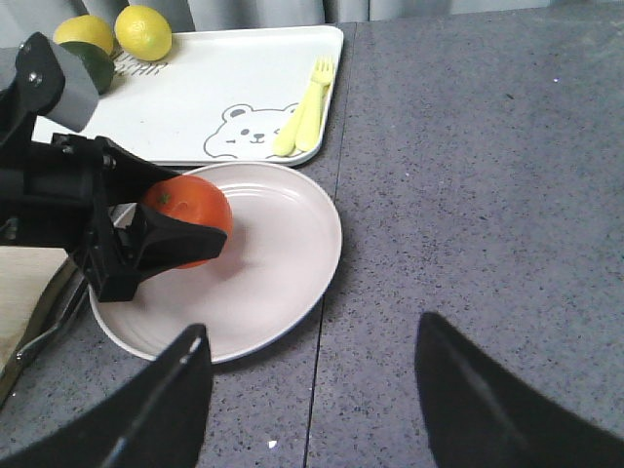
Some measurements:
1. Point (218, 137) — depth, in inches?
20.1 inches.
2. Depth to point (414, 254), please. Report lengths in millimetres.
376 millimetres.
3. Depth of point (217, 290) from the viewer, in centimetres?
37.7 centimetres.
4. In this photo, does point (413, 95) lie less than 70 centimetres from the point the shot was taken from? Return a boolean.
True
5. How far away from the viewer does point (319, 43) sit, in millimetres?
615 millimetres.
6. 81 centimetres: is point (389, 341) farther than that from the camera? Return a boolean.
False
